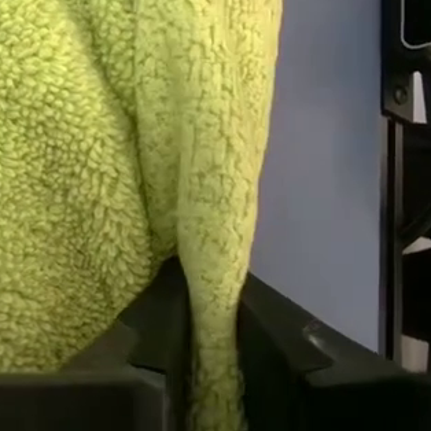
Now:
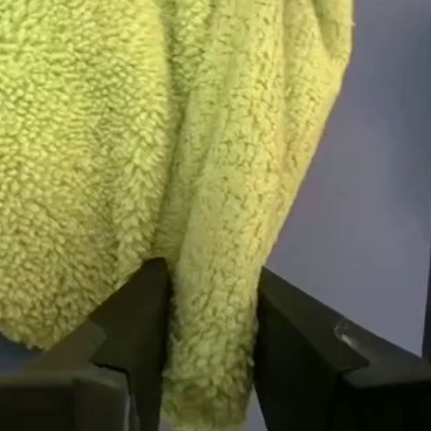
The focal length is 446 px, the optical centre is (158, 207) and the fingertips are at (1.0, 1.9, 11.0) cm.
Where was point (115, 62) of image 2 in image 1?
[45, 89]
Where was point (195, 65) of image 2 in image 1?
[129, 60]
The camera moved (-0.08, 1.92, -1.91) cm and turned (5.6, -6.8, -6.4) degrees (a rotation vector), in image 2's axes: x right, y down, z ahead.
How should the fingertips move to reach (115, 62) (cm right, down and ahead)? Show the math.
In image 1: (45, 89)
Lens distortion: small
Without the rotation = (45, 89) rotated by (-5.6, 6.8, 6.4) degrees = (112, 128)
Shift in y = 128 - 62 = 66 px
Pixels from centre = 128 - 207 = -79 px
Depth = (focal length * move down - pixels from centre * move ahead) / shift = (446 * 1.92 - (-79) * (-1.91)) / 66 = (856.32 - 150.89) / 66 = 705.43 / 66 = 10.7 cm
Right of the camera = (x - centre x) * depth / focal length = (115 - 158) * 10.7 / 446 = -1.0 cm
Down from the camera = (y - centre y) * depth / focal length = (62 - 207) * 10.7 / 446 = -3.5 cm
From the fingertips = (right, down, depth) - fingertips = (-1.0, -3.5, 10.7) - (1.0, 1.9, 11.0) = (-2.0, -5.4, -0.3) cm
Between the fingers? no
